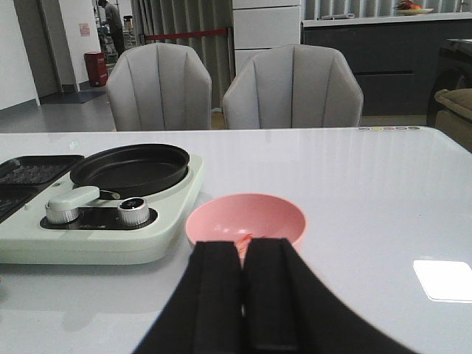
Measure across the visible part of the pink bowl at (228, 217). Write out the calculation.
Real span ~ 13.0 cm
Opposite edges: (188, 218), (306, 223)
Span in the image = sqrt((306 - 188)**2 + (223 - 218)**2) = 118 px
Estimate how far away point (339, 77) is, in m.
1.233
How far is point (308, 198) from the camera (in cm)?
56.6
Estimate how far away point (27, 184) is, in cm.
51.7
